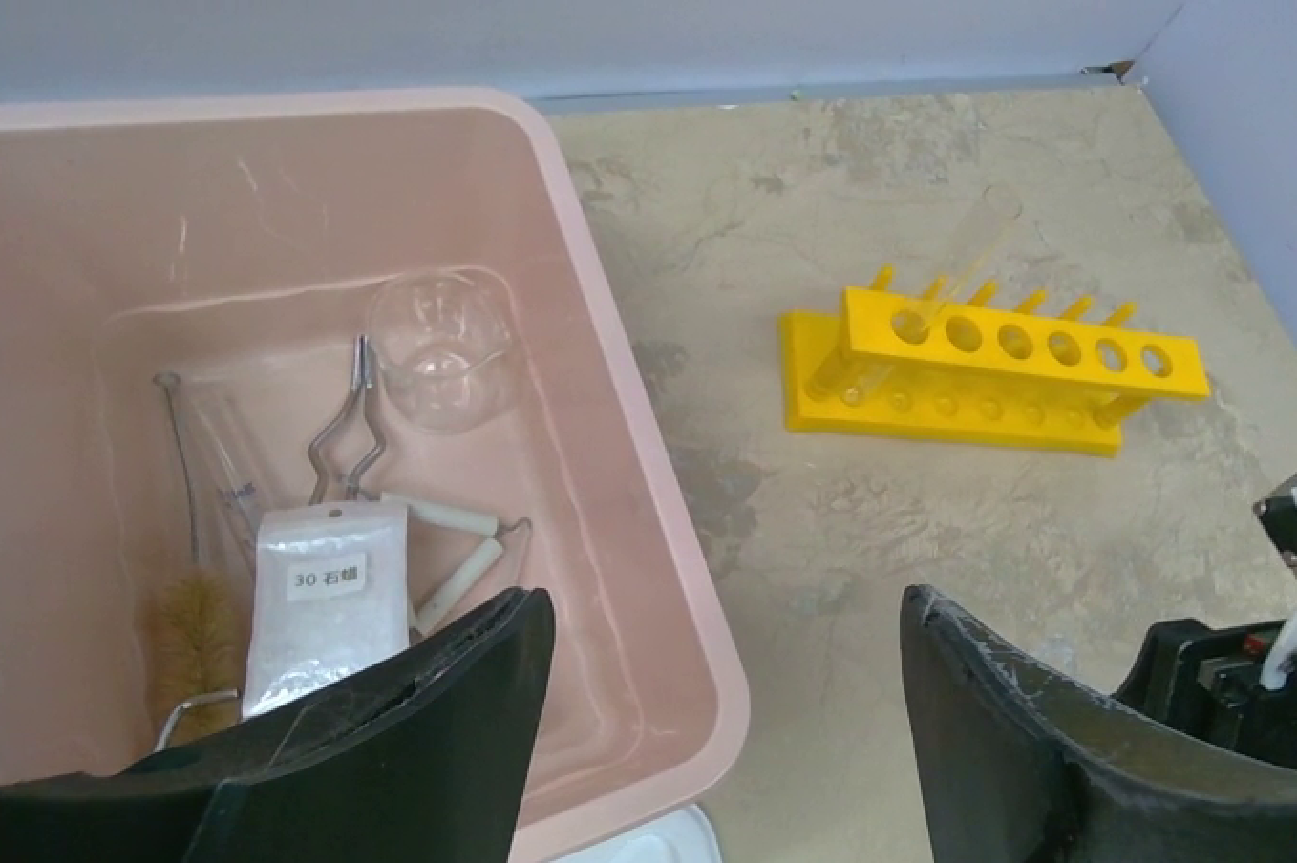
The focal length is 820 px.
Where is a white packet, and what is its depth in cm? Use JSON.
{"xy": [329, 571], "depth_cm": 33.5}
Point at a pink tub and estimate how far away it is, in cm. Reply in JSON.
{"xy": [178, 233], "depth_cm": 33.3}
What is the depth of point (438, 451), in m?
0.414
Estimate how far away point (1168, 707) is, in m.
0.293
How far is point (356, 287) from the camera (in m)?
0.395
